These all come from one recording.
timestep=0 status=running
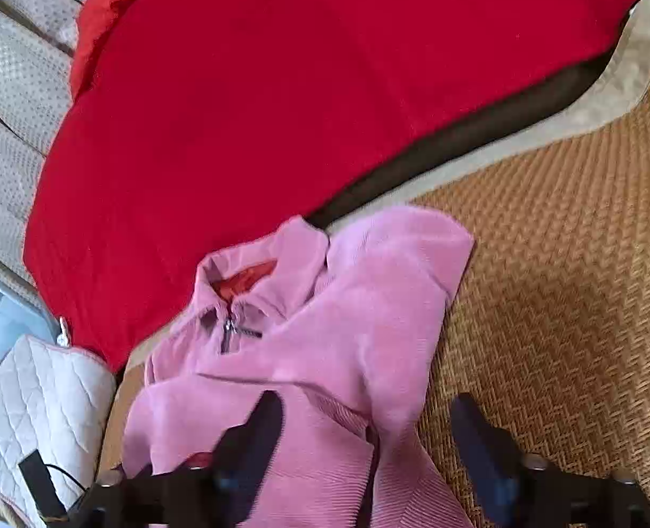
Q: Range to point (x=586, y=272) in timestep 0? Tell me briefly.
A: Roughly 12.9 centimetres from the viewpoint.
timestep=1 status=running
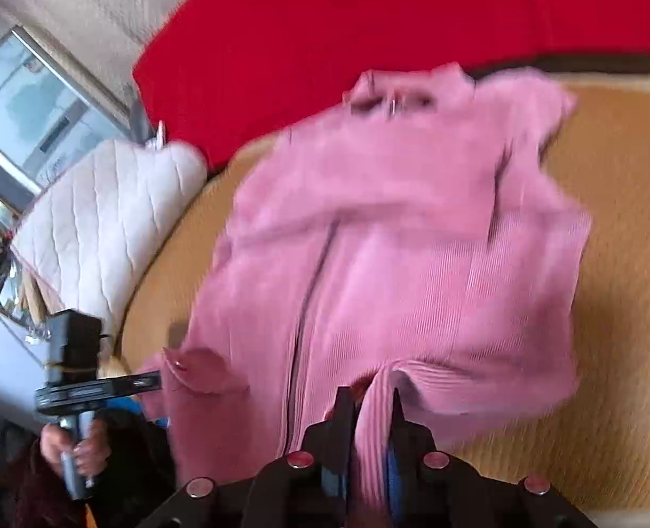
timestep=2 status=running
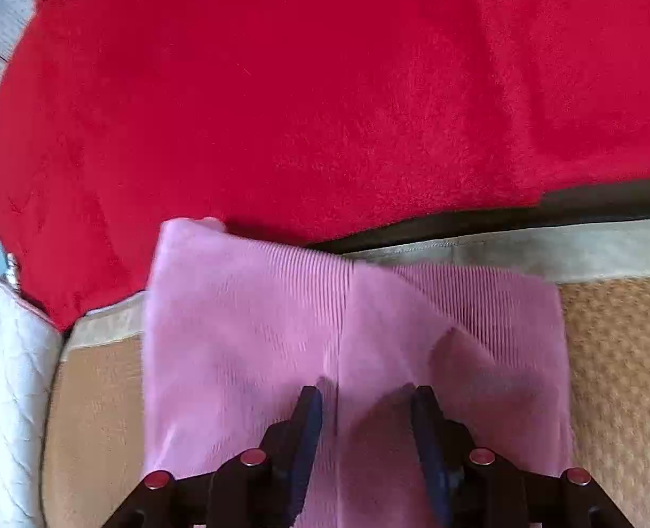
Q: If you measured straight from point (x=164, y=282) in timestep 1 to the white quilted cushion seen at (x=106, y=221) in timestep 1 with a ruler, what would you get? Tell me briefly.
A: Looks like 40.7 centimetres.
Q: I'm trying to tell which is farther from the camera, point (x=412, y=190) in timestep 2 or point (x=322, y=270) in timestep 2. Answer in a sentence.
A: Point (x=412, y=190) in timestep 2 is further.
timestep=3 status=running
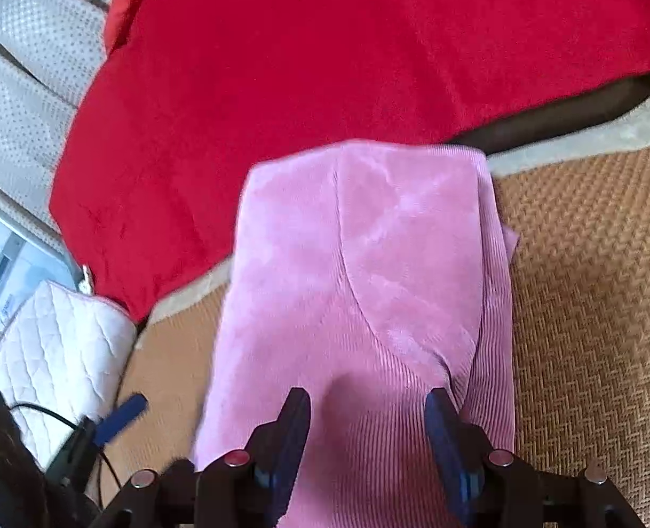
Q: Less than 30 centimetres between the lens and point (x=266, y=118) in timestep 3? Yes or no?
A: No.
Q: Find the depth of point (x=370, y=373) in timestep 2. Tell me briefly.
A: Roughly 12.5 centimetres.
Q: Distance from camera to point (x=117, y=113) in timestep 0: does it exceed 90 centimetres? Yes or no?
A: No.
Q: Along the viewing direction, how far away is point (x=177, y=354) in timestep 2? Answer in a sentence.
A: The camera is 14.6 centimetres from point (x=177, y=354) in timestep 2.
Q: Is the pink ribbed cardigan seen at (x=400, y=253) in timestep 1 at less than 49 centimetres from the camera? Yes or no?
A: Yes.
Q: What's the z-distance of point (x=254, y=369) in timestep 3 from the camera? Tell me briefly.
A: Close to 15.6 centimetres.
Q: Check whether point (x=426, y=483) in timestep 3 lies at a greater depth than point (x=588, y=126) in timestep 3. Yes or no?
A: No.
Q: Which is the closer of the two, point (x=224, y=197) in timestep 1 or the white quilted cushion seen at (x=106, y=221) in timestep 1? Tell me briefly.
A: Looks like point (x=224, y=197) in timestep 1.
